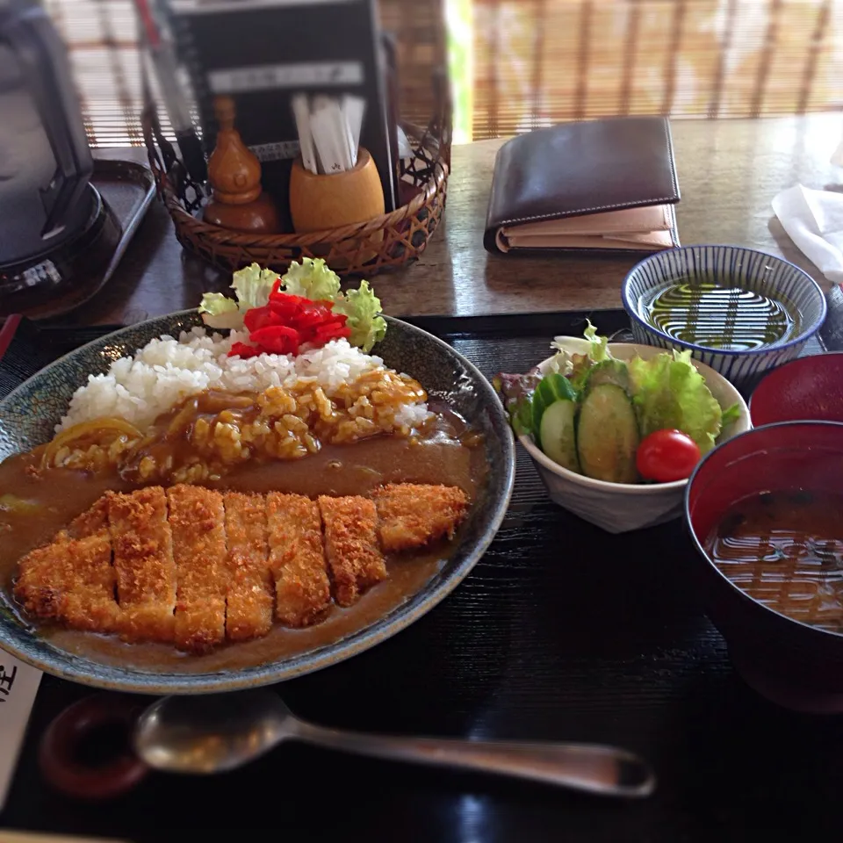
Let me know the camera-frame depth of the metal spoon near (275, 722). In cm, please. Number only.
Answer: 39.4
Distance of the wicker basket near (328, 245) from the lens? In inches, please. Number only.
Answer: 23.1
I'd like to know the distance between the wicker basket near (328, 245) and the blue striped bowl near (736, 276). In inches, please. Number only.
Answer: 8.8
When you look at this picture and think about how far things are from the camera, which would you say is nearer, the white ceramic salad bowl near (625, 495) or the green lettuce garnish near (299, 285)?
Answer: white ceramic salad bowl
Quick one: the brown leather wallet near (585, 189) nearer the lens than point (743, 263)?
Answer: No.
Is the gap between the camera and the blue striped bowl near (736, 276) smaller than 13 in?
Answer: No.
